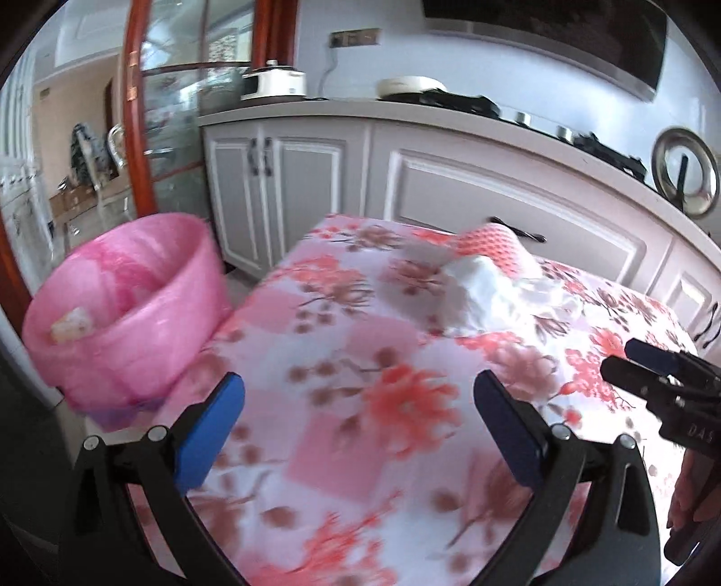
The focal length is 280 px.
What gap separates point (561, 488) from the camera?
0.134ft

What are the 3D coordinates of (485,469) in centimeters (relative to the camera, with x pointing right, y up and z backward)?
(8.5, -11.6, -14.7)

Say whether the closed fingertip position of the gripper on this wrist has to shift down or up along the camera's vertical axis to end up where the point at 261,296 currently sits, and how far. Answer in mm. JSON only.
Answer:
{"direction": "up", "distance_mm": 35}

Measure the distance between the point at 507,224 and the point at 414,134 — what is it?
27.4 centimetres

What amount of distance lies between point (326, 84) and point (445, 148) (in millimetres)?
966

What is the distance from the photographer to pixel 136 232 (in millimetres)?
268

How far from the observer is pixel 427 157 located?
0.53m

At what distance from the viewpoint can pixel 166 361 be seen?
0.18m

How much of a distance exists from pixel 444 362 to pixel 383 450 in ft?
0.31

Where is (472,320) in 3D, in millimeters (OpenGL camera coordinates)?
(97, -20, -224)

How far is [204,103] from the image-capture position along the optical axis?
0.91m

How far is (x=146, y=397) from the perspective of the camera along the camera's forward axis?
165 mm

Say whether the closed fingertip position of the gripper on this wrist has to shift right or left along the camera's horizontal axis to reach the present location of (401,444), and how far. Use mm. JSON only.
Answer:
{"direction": "right", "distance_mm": 28}

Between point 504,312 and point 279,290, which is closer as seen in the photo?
point 504,312

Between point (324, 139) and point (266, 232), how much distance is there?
0.44m

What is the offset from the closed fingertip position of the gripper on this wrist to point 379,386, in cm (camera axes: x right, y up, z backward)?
(1.5, -3.3, -7.1)

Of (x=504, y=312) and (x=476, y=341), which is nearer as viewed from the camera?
(x=504, y=312)

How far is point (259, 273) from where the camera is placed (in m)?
1.12

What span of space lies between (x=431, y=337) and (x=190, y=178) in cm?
132.8

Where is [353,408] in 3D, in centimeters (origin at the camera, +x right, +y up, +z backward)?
(-0.5, -7.9, -18.6)

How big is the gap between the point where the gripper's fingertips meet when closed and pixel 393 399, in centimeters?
7.9

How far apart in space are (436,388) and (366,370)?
0.06m

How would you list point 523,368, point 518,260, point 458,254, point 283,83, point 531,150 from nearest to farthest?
point 523,368 → point 518,260 → point 458,254 → point 531,150 → point 283,83

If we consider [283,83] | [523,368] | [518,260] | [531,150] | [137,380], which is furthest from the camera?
[283,83]

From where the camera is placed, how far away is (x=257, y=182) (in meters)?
0.83

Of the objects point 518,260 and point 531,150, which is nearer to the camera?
point 518,260

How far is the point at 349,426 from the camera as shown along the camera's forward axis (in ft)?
0.57
